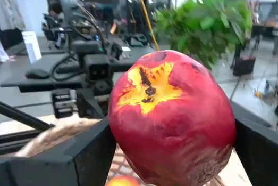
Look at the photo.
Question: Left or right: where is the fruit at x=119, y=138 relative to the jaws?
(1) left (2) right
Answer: (1) left

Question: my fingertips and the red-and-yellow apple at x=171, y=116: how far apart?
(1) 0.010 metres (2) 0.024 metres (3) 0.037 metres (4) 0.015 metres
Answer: (3) 0.037 metres

